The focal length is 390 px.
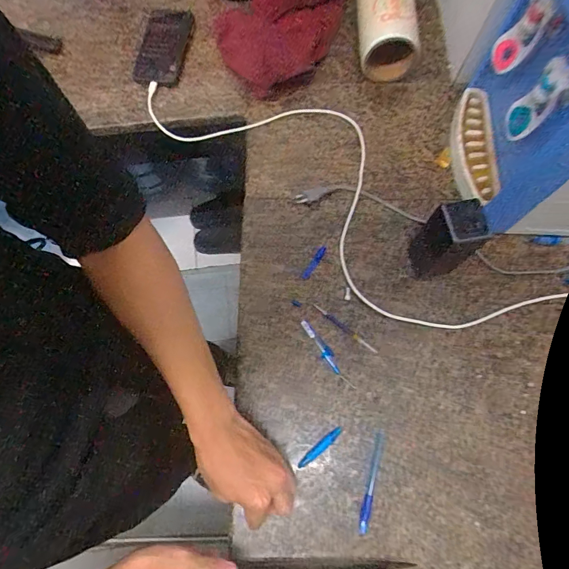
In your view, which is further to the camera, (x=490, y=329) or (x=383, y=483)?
(x=490, y=329)

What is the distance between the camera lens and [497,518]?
1.499ft

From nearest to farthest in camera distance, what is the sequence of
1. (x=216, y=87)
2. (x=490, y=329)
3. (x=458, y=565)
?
(x=458, y=565) → (x=490, y=329) → (x=216, y=87)

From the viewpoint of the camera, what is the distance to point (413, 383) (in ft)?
1.664

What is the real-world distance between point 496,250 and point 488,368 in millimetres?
172

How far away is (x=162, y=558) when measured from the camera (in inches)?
15.11

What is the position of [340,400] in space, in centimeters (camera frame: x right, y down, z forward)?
(7.2, 15.1, 50.3)

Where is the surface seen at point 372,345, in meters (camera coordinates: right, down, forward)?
(0.119, 0.083, 0.523)

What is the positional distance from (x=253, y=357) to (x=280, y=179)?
0.913 ft

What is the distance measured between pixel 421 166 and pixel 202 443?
1.659ft

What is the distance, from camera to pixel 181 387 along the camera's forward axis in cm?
40.6

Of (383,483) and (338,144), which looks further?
(338,144)

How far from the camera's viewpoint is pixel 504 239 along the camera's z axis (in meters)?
0.562

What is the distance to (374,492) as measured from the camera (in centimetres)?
47.0

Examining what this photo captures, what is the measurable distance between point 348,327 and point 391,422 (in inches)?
5.19

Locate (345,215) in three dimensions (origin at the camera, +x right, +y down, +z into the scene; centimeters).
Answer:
(9.2, -10.3, 57.7)

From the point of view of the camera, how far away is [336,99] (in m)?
0.656

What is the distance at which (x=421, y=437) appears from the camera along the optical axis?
1.602ft

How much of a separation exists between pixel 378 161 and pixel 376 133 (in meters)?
0.050

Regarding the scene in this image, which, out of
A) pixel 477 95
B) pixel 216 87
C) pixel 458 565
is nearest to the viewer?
pixel 458 565

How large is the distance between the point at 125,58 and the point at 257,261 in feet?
1.465

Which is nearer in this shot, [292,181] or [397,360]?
[397,360]

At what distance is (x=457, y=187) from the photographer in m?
0.583
